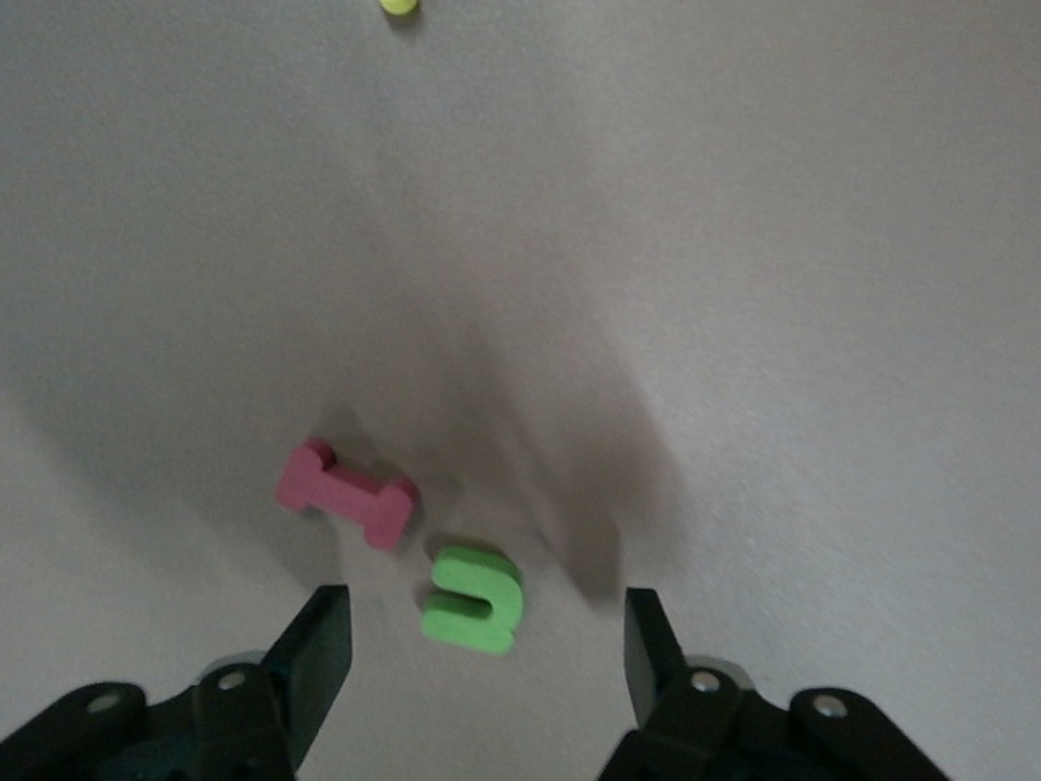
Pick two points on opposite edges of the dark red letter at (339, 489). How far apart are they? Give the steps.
Actual span ~ 3.2 cm
Edge pixels: (285, 465), (408, 520)
Apparent span = sqrt((408 - 285)**2 + (520 - 465)**2) = 135 px
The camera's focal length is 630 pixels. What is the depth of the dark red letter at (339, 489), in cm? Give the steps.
Depth = focal length * actual span / apparent span = 630 * 3.2 / 135 = 14.9 cm
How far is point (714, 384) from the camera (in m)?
0.149
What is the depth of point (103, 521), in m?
0.160
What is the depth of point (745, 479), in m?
0.154
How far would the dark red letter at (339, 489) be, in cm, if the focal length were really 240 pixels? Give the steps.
Depth = focal length * actual span / apparent span = 240 * 3.2 / 135 = 5.7 cm
